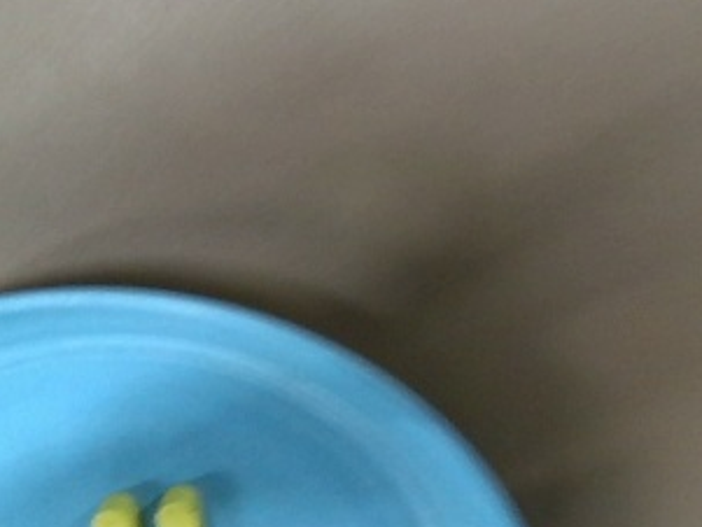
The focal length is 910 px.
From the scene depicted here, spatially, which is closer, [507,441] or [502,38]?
[502,38]

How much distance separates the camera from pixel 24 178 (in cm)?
19.2

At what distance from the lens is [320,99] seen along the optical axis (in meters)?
0.19

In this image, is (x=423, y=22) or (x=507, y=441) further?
(x=507, y=441)

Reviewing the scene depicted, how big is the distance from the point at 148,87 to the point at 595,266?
0.11 metres

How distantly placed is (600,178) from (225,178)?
0.270 ft

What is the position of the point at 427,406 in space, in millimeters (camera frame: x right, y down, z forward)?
(18, 33, 209)

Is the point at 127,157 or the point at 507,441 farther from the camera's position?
the point at 507,441

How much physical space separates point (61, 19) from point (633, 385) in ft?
0.49

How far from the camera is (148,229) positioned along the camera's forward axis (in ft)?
0.64

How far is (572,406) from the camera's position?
0.21m

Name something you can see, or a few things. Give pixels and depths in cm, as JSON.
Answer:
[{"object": "blue plate", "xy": [395, 458], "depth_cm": 19.8}]

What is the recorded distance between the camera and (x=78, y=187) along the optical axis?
19.3 cm

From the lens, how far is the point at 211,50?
0.615 feet

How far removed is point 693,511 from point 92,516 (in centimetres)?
14.4

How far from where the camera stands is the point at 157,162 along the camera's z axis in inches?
7.57

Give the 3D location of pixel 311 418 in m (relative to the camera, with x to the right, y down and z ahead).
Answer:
(-0.009, 0.034, 0.197)

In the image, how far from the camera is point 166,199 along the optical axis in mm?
194
